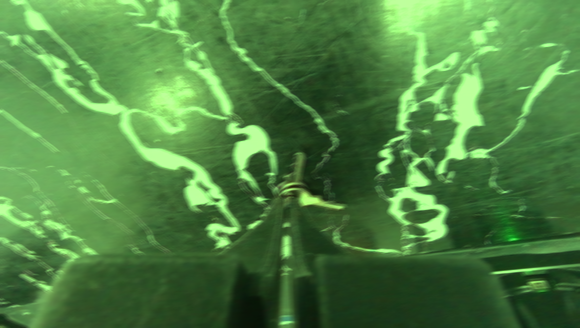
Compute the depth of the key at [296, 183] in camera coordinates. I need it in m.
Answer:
Estimated at 0.141 metres.
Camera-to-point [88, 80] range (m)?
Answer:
Approximately 0.123 metres.
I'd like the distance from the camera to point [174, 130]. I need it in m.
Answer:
I'd say 0.134 metres.
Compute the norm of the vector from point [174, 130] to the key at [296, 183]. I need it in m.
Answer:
roughly 0.061 metres
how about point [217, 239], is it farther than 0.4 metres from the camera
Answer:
No
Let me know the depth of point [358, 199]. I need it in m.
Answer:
Close to 0.147 metres.
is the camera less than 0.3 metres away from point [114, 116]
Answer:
Yes
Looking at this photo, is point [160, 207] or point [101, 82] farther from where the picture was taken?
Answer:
It would be point [160, 207].
